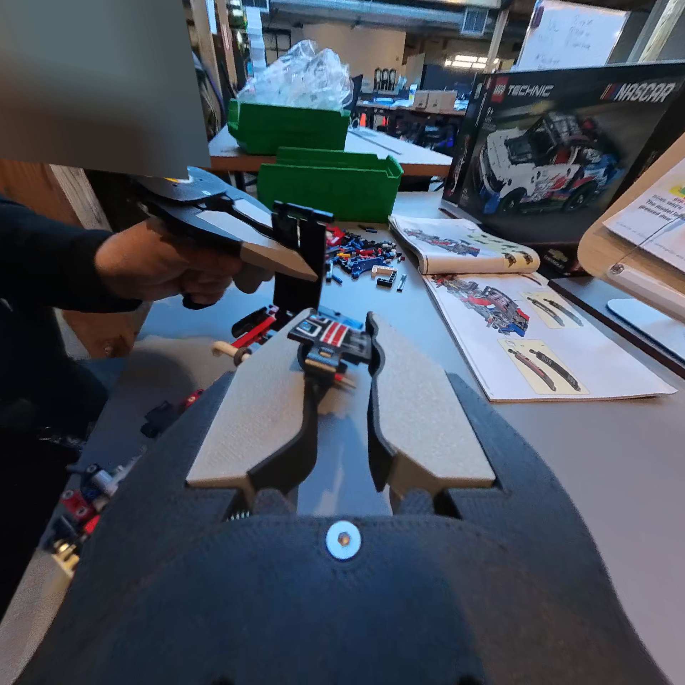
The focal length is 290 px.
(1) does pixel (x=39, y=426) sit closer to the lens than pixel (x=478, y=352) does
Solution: Yep.
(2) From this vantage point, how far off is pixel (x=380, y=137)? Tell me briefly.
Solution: It's roughly 51.3 inches from the lens.
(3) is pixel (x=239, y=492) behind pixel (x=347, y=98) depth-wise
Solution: Nope.
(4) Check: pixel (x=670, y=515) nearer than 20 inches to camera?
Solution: Yep.
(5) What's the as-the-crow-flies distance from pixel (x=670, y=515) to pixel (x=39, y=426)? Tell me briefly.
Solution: Around 18.2 inches.
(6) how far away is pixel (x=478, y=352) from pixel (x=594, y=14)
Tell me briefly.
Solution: They're about 145.2 inches apart.
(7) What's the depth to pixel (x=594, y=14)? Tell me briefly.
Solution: Looks like 88.5 inches.
